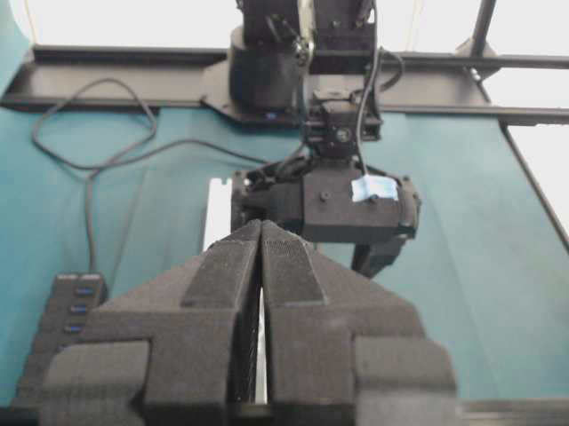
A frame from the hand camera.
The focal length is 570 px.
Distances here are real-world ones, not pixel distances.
Euclidean the point at (481, 219)–the point at (108, 106) - 50cm.
line length the point at (299, 345) to the point at (475, 46) - 91cm.
range to the point at (108, 106) - 77cm.
direct distance the point at (490, 250)–the point at (90, 408) - 57cm.
depth reading for the point at (475, 46) - 88cm.
the point at (90, 408) z-depth - 7cm.
distance from camera to the point at (481, 219) - 62cm.
the point at (299, 345) camera distance - 7cm.
